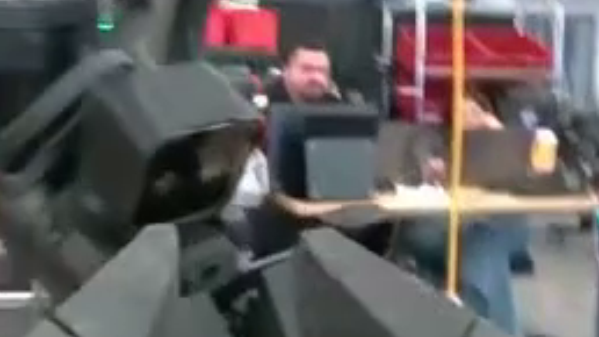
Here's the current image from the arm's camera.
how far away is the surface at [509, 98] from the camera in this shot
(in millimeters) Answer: about 4461 millimeters
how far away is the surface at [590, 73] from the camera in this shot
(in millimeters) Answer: about 4929 millimeters
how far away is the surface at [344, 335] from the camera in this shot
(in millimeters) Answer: about 88 millimeters
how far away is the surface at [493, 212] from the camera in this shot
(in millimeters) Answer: about 2332 millimeters
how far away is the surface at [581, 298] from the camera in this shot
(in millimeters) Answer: about 3519 millimeters
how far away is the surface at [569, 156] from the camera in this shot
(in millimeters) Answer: about 2941 millimeters
